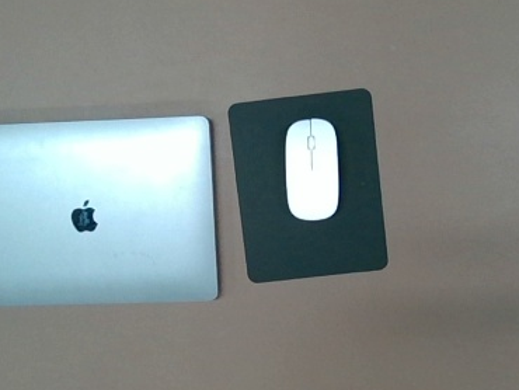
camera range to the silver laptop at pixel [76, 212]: 63cm
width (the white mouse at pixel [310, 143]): 6cm
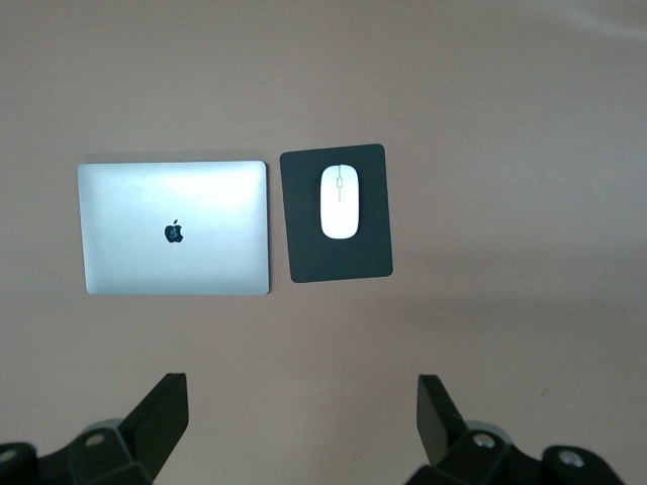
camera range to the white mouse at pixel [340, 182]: 60cm
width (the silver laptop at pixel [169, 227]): 21cm
